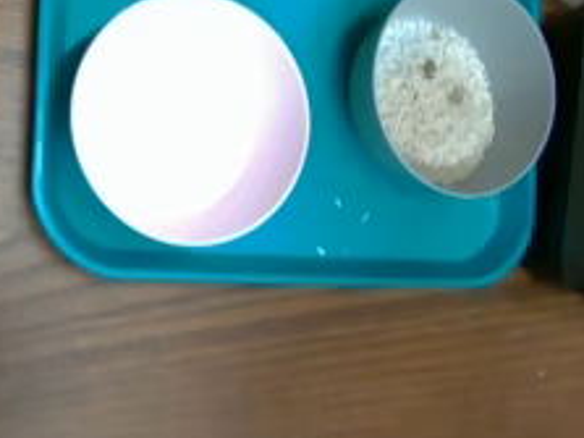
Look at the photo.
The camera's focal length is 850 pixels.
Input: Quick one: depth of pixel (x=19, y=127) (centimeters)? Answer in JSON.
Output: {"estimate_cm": 41}
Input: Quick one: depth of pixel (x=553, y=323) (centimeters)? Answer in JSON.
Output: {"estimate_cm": 56}
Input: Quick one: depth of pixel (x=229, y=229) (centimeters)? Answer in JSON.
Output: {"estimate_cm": 41}
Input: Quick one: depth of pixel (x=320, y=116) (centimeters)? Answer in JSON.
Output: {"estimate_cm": 48}
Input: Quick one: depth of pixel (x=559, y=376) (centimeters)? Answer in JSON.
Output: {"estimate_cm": 56}
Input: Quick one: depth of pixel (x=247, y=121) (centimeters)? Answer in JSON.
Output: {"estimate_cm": 43}
